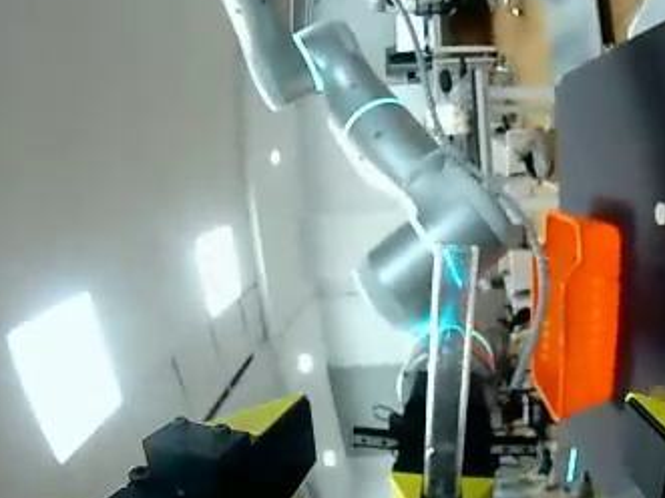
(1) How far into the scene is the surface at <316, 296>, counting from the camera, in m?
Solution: Around 5.759 metres.
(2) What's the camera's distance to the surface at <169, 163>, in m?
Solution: Around 2.736 metres.
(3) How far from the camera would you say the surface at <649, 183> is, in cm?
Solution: Around 37.0 centimetres.
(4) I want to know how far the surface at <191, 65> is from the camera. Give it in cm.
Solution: Around 294.1 centimetres.
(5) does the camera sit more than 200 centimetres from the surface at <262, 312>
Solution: Yes.
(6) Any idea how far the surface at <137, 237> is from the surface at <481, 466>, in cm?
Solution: Around 248.2 centimetres.
